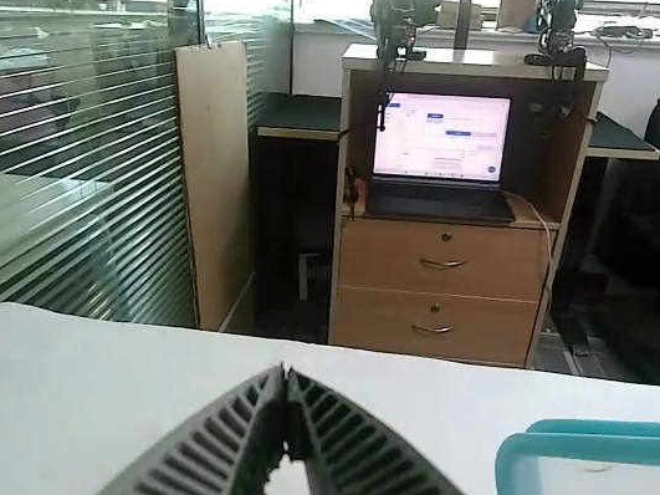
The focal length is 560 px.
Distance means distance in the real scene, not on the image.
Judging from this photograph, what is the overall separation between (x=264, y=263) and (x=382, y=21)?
91.2 cm

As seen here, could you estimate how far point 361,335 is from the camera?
56.86 inches

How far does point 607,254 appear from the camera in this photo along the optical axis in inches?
82.62

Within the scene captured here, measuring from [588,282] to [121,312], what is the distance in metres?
1.828

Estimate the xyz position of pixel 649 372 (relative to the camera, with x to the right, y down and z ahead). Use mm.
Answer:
(1003, 393, 1786)

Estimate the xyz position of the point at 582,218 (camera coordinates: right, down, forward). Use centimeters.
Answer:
(91.1, -10.5, 206.1)

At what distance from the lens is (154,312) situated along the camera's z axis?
3.784 ft

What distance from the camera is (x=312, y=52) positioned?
2166 millimetres

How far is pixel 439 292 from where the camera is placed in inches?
54.35

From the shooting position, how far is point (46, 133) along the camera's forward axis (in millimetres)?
801

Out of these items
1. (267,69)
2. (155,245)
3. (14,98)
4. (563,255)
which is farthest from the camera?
(563,255)

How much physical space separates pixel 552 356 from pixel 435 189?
2.766 feet

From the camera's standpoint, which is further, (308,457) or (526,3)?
(526,3)

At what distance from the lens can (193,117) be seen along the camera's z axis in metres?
1.221

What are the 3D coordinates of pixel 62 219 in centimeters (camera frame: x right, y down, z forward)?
(-41.0, -4.3, 85.5)

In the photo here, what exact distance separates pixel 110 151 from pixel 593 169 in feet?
5.404

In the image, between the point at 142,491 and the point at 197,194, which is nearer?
the point at 142,491

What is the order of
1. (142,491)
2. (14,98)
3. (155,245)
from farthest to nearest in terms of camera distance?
(155,245) > (14,98) > (142,491)

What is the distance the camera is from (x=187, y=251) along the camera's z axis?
4.135ft

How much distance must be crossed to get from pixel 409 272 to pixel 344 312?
196mm

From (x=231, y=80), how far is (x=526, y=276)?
87.9cm

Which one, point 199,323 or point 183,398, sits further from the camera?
point 199,323

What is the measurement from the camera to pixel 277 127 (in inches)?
67.56
